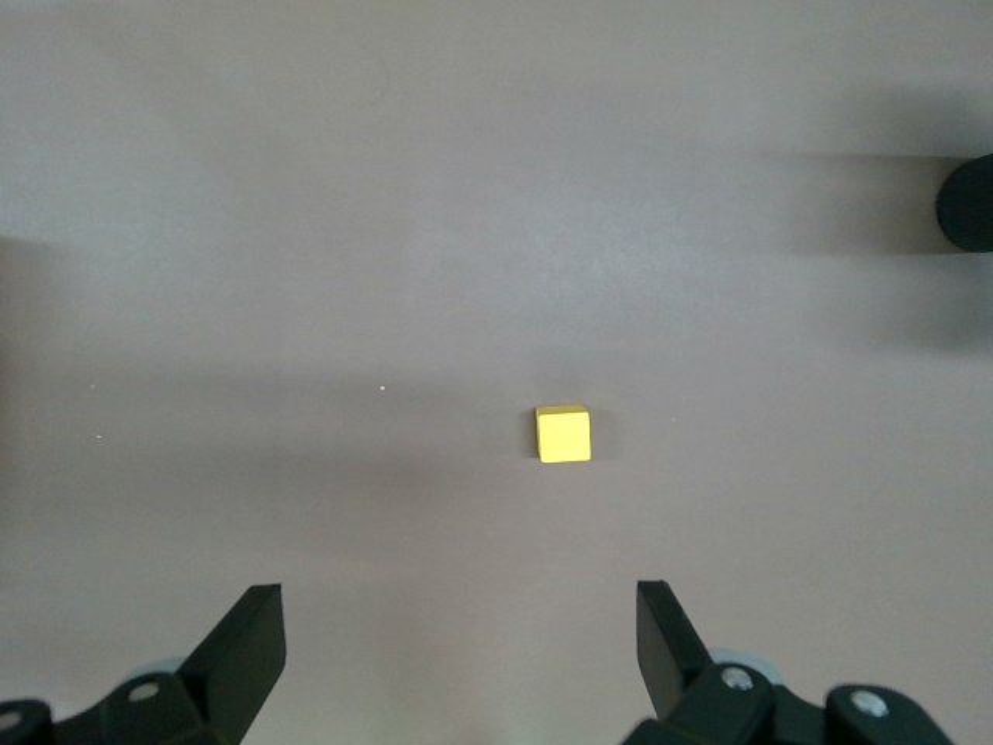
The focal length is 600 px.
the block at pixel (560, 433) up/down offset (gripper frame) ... 5 centimetres down.
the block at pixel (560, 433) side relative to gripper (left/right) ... Right.
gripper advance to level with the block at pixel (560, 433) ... 43 centimetres.
